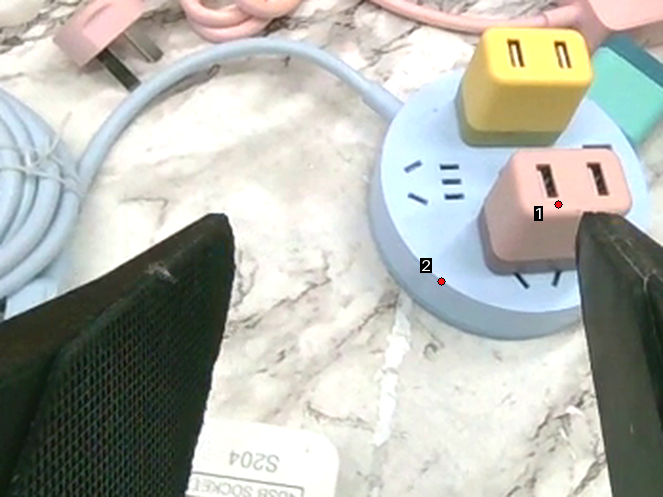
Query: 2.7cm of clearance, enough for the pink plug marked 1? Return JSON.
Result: {"answer": false}
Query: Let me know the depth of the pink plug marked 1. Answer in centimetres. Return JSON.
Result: {"answer_cm": 26.5}
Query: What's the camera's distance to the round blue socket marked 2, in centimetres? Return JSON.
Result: {"answer_cm": 29.3}
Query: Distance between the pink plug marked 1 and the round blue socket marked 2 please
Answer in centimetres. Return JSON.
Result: {"answer_cm": 5.6}
